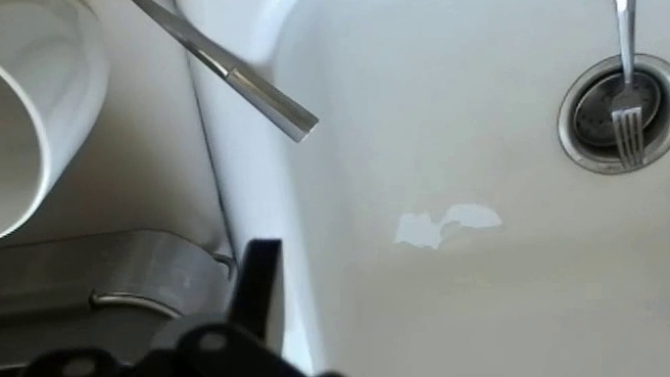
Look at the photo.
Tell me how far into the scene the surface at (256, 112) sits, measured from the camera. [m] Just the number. 0.427
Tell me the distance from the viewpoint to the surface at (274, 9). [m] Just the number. 0.409
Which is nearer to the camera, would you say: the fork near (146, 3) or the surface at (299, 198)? fork near (146, 3)
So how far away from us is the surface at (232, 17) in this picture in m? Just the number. 0.405
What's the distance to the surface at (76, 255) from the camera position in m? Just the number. 0.397
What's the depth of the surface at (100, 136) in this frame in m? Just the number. 0.451
